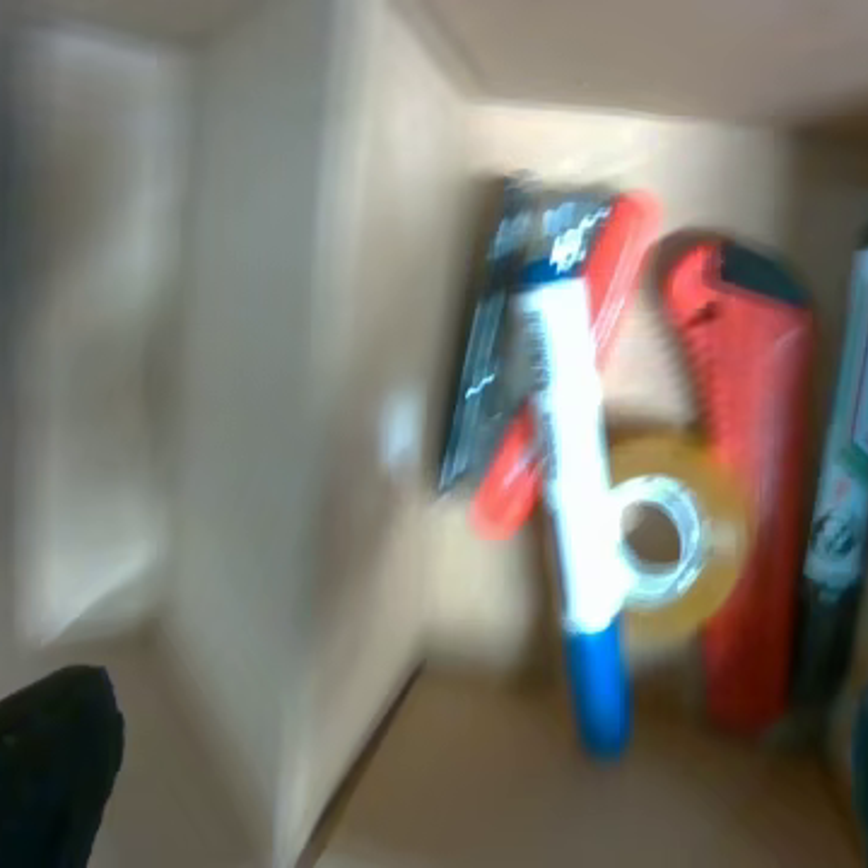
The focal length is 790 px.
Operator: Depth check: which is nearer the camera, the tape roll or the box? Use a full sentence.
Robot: Out of the tape roll and the box, closest to the camera is the box.
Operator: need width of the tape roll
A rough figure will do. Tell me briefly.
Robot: The breadth of the tape roll is about 4cm.
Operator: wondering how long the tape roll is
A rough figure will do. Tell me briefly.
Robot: Tip to tip, the tape roll measures about 6cm.
